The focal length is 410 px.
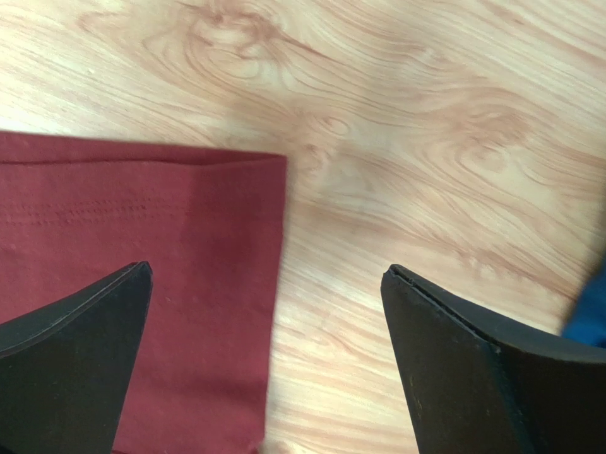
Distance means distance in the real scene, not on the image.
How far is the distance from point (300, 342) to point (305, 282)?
33mm

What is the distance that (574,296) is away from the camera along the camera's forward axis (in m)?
0.224

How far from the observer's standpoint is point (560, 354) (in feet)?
0.233

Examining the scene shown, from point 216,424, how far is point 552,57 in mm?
234

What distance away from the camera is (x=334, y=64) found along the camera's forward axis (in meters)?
0.169

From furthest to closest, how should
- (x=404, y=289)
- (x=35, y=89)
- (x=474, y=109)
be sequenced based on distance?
(x=474, y=109)
(x=35, y=89)
(x=404, y=289)

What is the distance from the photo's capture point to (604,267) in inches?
8.48

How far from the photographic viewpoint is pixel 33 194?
159mm

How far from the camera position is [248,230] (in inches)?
7.16

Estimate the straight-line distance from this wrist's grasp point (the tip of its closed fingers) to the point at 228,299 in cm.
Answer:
4.8

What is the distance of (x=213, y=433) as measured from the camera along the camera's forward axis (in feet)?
0.685

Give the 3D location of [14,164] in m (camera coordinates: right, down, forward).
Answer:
(-0.117, -0.026, 0.155)

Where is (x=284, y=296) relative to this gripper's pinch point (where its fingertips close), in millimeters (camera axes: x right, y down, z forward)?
(5, 16, 46)

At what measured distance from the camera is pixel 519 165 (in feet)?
0.648

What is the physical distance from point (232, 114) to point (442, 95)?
0.091 metres

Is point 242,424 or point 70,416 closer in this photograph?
point 70,416

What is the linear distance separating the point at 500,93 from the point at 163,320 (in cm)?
18.3

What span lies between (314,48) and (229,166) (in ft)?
0.195

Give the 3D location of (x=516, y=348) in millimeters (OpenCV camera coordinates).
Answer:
(38, 22, 76)

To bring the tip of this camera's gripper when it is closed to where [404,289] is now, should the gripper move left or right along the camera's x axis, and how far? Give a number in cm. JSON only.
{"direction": "right", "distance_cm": 4.5}

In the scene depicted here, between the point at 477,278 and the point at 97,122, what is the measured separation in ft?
0.626

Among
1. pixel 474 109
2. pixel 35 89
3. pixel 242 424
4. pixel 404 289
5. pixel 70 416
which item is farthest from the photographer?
pixel 242 424

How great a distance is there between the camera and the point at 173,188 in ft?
0.558

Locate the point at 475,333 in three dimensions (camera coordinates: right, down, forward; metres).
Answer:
(0.035, 0.022, 0.087)

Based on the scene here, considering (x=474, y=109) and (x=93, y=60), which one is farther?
(x=474, y=109)

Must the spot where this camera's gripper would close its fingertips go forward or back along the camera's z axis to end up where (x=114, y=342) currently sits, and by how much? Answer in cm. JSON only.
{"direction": "back", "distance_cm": 3.7}

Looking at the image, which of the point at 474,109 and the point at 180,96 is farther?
the point at 474,109
